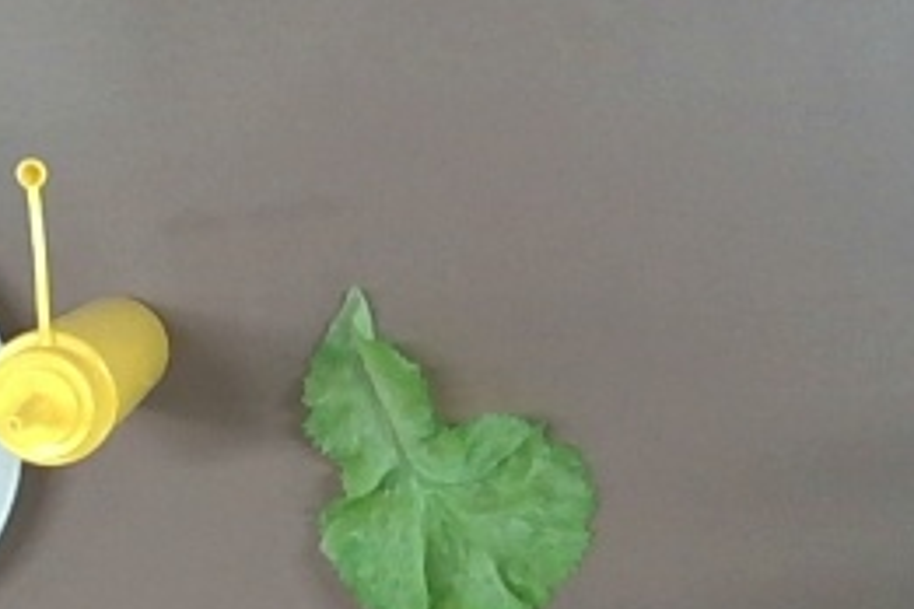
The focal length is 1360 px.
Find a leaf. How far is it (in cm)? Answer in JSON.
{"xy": [453, 533], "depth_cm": 61.4}
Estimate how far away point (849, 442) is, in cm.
61.4
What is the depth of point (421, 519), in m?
0.608
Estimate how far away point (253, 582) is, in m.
0.625
